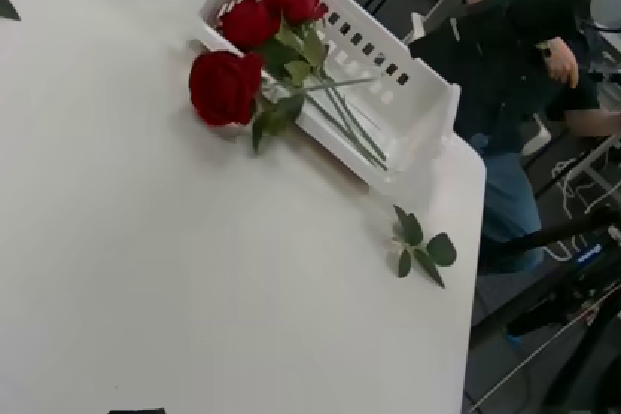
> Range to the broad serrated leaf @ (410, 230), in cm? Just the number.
75.1
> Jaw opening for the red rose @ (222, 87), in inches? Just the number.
2.8
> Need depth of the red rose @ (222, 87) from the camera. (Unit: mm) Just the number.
622
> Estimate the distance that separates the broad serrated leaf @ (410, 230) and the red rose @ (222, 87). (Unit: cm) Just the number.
30.2
